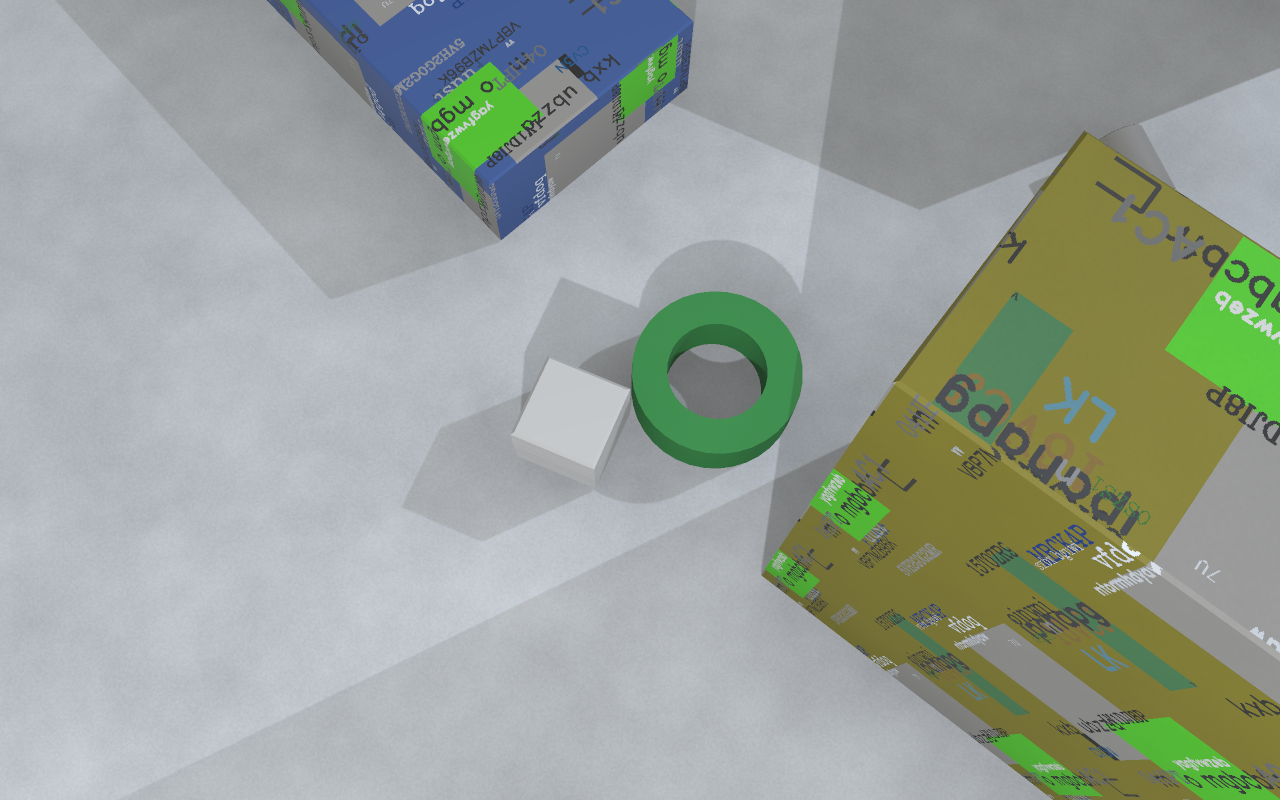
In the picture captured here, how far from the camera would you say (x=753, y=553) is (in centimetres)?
38.7

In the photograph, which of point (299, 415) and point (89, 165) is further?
point (89, 165)

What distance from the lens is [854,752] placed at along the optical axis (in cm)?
36.9

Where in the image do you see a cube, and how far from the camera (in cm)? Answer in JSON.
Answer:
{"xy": [571, 421], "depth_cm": 37.0}

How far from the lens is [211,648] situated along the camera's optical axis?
1.231ft

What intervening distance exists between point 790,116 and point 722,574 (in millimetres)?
167

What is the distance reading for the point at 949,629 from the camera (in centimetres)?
29.1

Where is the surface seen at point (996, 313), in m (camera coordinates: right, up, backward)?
(0.059, 0.014, -0.200)

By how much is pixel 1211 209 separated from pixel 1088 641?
0.822 feet

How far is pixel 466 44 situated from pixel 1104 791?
0.292 m

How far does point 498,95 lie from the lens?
388 mm

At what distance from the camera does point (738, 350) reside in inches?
15.98

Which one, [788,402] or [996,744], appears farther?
[788,402]

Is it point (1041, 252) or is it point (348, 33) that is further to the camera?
point (348, 33)

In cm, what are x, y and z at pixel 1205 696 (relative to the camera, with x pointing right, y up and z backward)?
(10.1, -5.3, -21.6)

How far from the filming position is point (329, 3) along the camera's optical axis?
39.7 cm

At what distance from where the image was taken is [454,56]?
1.285 ft

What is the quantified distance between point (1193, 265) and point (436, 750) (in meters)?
0.260
